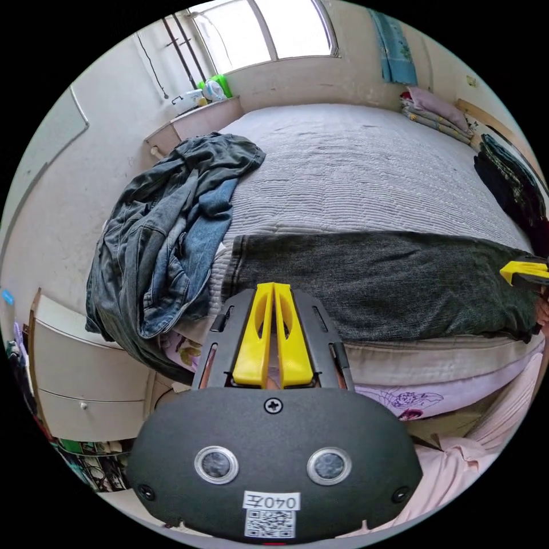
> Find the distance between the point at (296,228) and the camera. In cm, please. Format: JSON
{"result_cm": 28.6}
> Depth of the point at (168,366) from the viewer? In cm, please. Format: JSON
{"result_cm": 28.9}
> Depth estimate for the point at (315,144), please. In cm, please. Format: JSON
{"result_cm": 49.8}
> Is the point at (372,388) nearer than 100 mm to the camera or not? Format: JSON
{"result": false}
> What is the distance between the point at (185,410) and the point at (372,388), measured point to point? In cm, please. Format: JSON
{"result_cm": 23.2}
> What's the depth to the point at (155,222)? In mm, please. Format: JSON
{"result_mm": 262}
